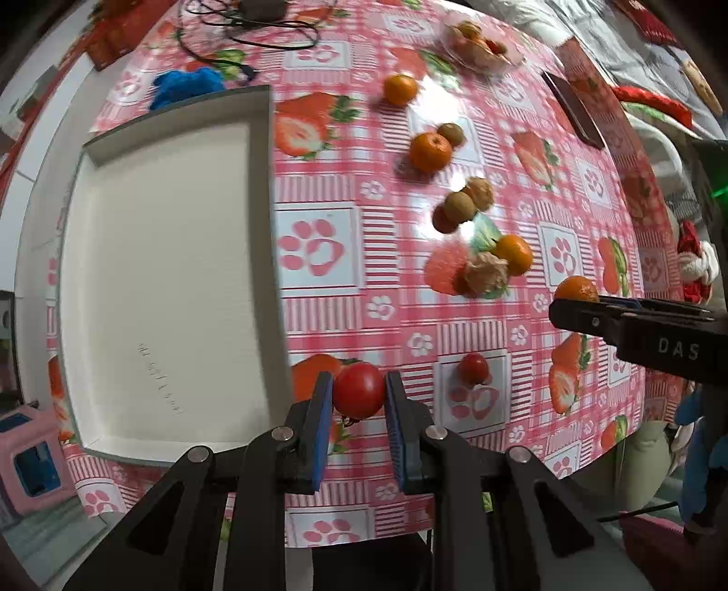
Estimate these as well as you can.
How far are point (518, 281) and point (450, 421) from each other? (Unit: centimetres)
13.9 cm
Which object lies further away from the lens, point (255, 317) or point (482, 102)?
point (482, 102)
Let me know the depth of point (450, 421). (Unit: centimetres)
20.8 cm
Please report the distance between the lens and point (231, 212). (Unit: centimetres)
19.3 cm
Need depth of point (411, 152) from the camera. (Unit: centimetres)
20.3 cm
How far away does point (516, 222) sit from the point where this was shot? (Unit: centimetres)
23.1 cm
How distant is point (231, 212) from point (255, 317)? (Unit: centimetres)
8.5 cm
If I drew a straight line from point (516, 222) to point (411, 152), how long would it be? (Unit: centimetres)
12.2 cm
